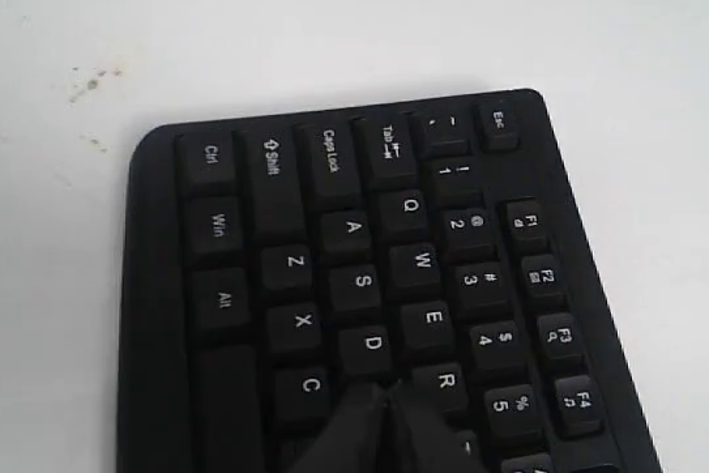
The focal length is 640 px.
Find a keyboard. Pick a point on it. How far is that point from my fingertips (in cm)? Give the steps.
Where the fingertips would meet: pixel (384, 463), depth ~ 12.0 cm
Keyboard: pixel (315, 252), depth ~ 19.6 cm
Forward = object depth - fingertip depth = 19.6 - 12.0 = 7.6 cm
Right of the fingertips ~ -2.0 cm
Down from the fingertips ~ -4.3 cm
Total distance = sqrt(forward**2 + right**2 + down**2) = sqrt(7.6**2 + (-2.0)**2 + (-4.3)**2) = 9.0 cm
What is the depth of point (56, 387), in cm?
19.2
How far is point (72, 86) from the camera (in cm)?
23.1
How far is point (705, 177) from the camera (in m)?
0.24
